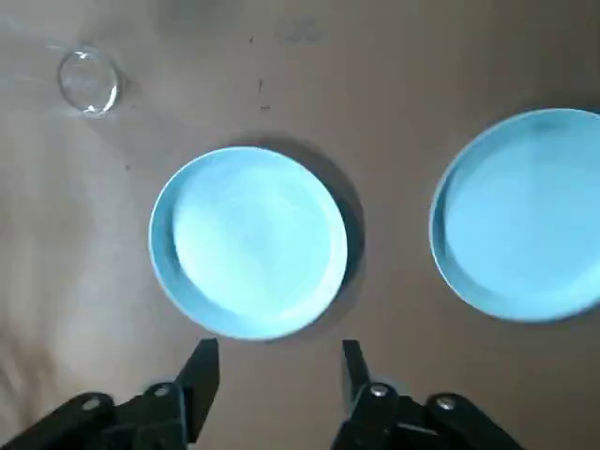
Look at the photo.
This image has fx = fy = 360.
fingertip distance (the blue plate at (248, 246)) - 8.4 in
